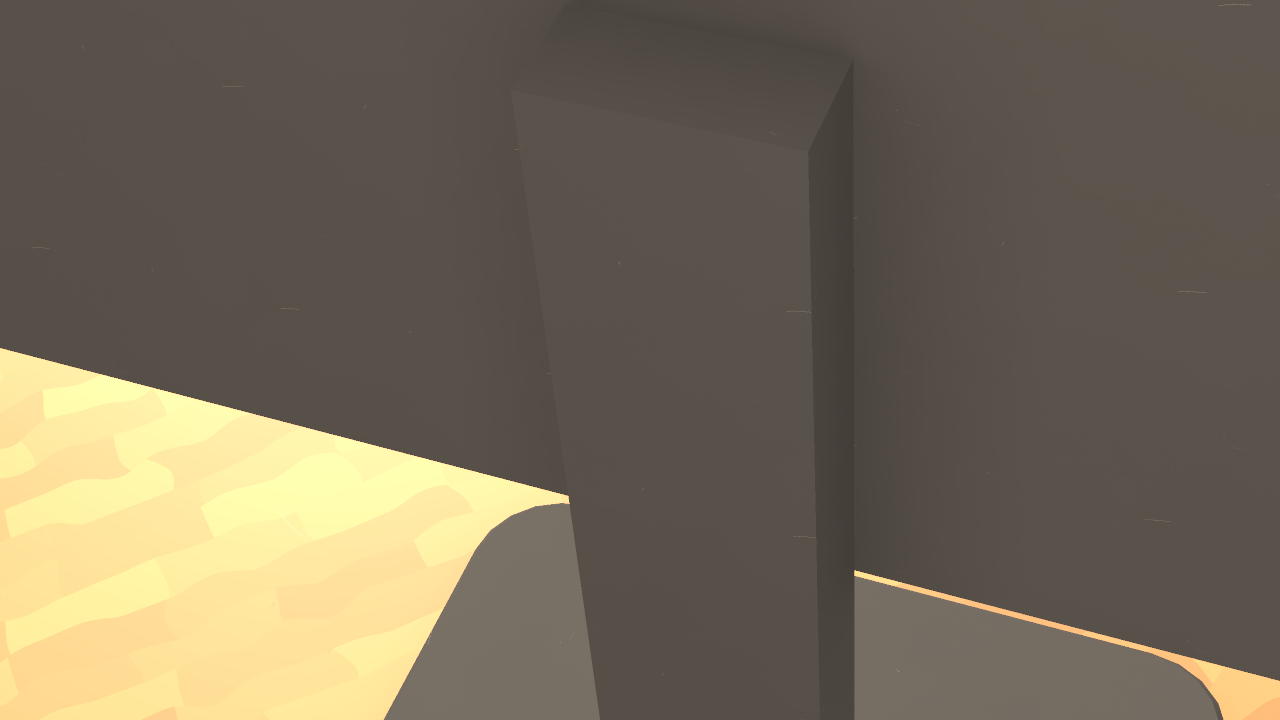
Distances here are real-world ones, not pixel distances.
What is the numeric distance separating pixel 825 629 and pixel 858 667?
0.497 ft

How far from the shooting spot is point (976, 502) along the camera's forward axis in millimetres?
489

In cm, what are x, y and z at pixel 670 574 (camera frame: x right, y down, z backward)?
(0.7, 4.6, -50.2)

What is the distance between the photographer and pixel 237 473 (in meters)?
0.73

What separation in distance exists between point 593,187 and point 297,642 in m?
0.30

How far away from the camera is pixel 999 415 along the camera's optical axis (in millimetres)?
467

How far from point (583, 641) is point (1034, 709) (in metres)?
0.13

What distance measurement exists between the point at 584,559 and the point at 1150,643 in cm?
12.3

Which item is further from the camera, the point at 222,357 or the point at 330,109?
the point at 222,357

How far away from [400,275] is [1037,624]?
9.49 inches

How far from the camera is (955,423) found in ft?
1.55

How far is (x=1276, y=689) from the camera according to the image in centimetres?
64.9

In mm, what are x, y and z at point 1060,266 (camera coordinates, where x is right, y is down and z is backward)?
(77, -17, -432)

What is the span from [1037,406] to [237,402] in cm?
20.3

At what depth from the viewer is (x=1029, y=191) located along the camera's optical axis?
0.42m

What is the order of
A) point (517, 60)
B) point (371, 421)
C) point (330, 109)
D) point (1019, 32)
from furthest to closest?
point (371, 421), point (330, 109), point (517, 60), point (1019, 32)

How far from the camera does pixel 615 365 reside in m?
0.46

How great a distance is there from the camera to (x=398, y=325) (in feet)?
1.70

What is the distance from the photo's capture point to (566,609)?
2.204 feet

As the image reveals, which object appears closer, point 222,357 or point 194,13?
point 194,13

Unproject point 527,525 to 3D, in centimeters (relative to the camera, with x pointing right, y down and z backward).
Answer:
(-3.3, 4.9, -69.4)

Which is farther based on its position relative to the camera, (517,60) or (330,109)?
(330,109)

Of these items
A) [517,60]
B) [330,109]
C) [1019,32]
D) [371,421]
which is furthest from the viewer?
[371,421]
